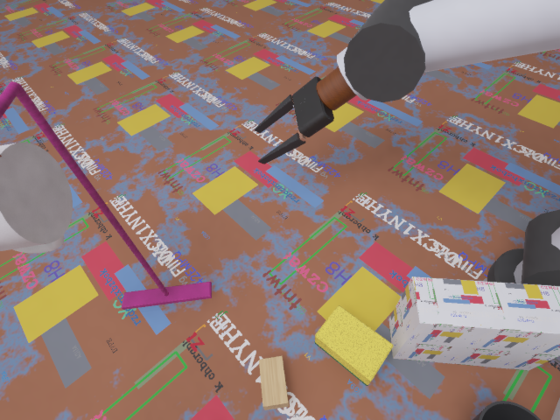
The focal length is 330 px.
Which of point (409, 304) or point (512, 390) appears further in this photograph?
point (512, 390)

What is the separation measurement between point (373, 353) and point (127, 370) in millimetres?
391

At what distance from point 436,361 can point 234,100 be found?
84.6cm

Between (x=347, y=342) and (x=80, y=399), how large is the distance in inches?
16.63

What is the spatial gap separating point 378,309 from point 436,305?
0.170 m

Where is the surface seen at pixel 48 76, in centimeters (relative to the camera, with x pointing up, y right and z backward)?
(46.7, -80.9, -116.0)

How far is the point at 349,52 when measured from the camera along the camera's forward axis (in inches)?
17.76

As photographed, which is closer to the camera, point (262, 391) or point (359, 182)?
point (262, 391)

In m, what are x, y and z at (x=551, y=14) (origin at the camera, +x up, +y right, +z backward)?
(0.187, 0.259, -0.316)

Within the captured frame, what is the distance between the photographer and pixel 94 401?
51.0 cm

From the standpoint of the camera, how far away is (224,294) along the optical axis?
24.04 inches

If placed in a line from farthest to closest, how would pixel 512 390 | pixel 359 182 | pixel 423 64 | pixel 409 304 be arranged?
1. pixel 359 182
2. pixel 512 390
3. pixel 409 304
4. pixel 423 64

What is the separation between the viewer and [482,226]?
26.64 inches

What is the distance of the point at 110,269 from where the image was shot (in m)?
0.657

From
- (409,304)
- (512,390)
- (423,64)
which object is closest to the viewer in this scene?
(423,64)

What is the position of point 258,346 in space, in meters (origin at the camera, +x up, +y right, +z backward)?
(-0.226, -0.035, -0.549)

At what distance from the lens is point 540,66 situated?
1041 mm

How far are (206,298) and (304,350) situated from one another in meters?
0.196

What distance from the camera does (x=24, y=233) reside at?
0.271 meters

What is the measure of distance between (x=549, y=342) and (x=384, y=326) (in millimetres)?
219

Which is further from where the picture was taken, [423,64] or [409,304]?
[409,304]

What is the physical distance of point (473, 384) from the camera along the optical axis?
0.499 meters

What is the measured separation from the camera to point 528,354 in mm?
454
